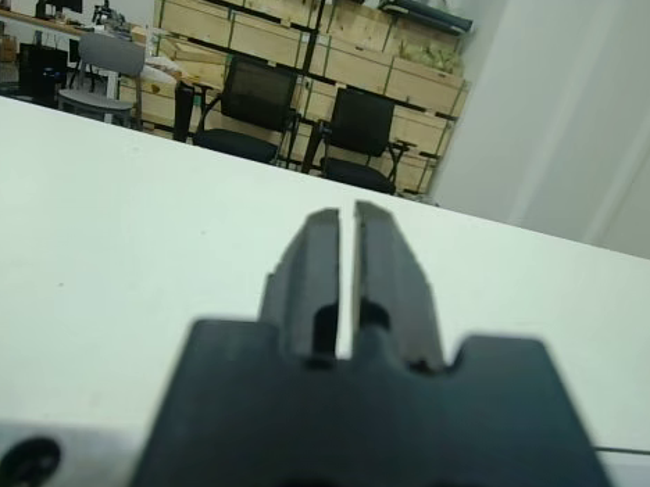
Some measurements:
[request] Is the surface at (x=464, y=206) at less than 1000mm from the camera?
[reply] Nope.
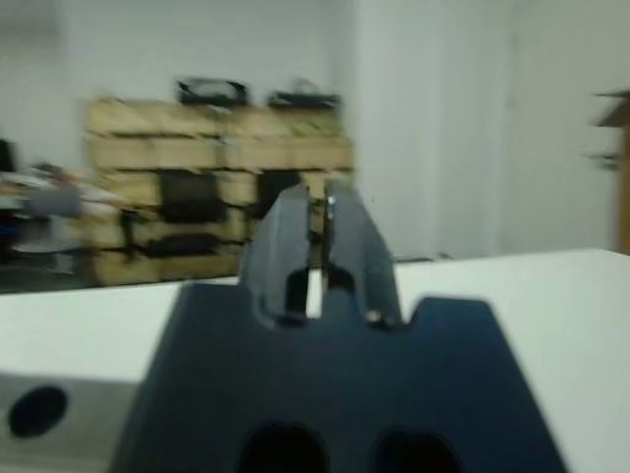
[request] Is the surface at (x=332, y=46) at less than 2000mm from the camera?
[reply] Nope.
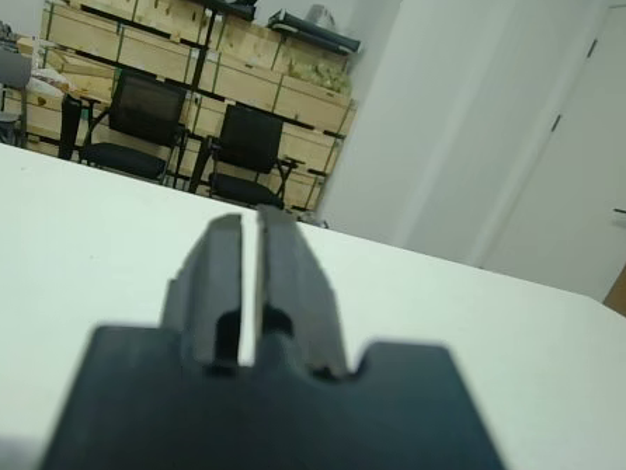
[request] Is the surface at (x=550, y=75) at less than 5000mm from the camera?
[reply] Yep.
